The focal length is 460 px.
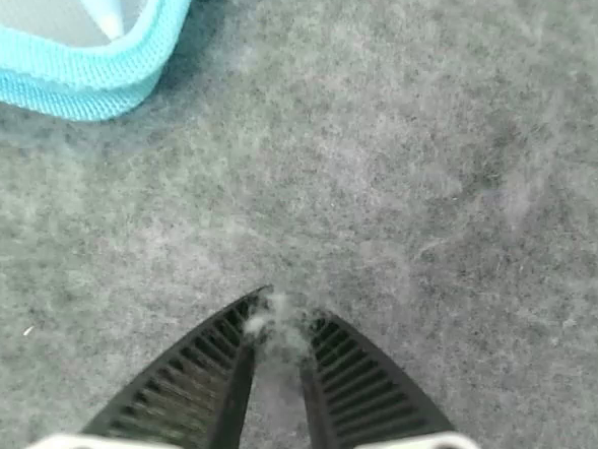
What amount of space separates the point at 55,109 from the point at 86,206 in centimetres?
2.9

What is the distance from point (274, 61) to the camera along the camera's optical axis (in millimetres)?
148

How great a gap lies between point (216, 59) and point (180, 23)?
15 mm

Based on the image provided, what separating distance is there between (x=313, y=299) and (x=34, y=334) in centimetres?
8.0

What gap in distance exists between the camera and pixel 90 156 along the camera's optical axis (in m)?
0.14

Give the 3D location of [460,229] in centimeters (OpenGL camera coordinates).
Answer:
(5.2, -0.1, -14.5)

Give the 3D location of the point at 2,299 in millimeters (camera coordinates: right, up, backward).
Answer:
(-85, -21, -134)

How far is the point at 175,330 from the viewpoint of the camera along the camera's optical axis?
0.14 metres

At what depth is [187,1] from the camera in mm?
137

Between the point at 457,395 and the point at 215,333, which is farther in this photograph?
the point at 457,395

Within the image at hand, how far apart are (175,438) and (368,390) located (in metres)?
0.04

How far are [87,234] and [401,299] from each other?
96 millimetres

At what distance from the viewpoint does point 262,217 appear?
0.463ft

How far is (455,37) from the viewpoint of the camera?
0.15 m

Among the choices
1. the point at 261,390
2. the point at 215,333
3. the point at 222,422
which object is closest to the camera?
the point at 222,422

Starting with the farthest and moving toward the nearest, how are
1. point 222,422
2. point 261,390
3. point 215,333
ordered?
point 261,390 > point 215,333 > point 222,422

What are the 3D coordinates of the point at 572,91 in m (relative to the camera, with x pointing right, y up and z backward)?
(0.092, 0.045, -0.153)

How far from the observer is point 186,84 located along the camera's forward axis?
0.14 meters

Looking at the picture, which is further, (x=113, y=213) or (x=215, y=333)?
(x=113, y=213)

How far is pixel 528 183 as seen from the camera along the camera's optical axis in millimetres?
148

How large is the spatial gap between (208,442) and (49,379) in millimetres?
75

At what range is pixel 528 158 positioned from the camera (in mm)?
149
